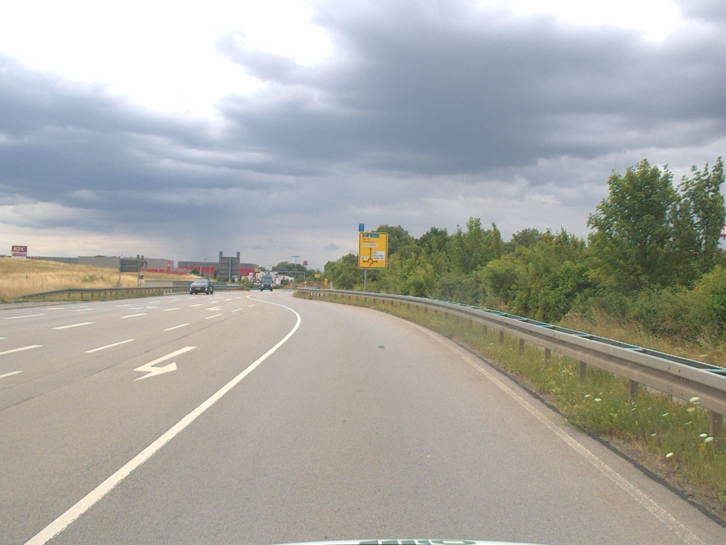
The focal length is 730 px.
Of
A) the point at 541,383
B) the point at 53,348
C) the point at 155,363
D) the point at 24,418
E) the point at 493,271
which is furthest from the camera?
the point at 493,271

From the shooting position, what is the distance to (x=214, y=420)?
7.89 meters

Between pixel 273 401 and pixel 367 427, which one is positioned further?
pixel 273 401

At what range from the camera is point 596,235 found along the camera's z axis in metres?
21.9

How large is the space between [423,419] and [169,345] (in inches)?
392

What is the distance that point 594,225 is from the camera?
22.9 metres

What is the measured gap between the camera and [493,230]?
38698mm

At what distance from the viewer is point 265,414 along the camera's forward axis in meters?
8.24

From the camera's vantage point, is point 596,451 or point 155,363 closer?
point 596,451

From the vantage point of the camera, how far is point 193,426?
7.49 m

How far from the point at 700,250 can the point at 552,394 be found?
1282 centimetres

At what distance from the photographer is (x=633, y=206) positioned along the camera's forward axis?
21.6m

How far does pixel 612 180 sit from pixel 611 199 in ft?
2.59

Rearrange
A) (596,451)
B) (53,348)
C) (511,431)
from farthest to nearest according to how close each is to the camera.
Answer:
(53,348) → (511,431) → (596,451)

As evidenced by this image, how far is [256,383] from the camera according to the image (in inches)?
416

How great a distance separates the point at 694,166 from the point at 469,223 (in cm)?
2078

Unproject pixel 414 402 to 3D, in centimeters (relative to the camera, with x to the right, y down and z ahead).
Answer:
(63, 152, 901)

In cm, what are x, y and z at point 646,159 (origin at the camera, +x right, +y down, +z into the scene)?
(874, -332, 2235)

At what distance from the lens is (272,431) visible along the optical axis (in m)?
7.33

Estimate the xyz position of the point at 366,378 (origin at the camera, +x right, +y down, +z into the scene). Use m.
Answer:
(0.06, 1.54, 11.15)

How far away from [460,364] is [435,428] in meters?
5.50

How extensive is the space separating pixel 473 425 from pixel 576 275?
60.8 feet

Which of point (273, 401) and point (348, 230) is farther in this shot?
point (348, 230)
